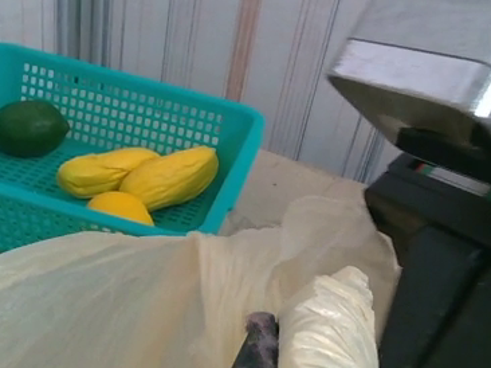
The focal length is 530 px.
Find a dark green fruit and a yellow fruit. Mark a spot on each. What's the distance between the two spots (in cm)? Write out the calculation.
Dark green fruit: pixel (27, 128), depth: about 58.2 cm
Yellow fruit: pixel (169, 180), depth: about 55.5 cm
Gap in the image plane: about 17.5 cm
Depth gap = 58.2 - 55.5 = 2.7 cm
Distance = sqrt(gap in the image plane^2 + depth gap^2) = sqrt(17.5^2 + 2.7^2) = 17.7 cm
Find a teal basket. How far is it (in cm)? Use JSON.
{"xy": [15, 207], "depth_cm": 41.9}
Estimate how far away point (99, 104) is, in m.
0.631
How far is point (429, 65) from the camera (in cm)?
9.8
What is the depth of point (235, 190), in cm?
46.8
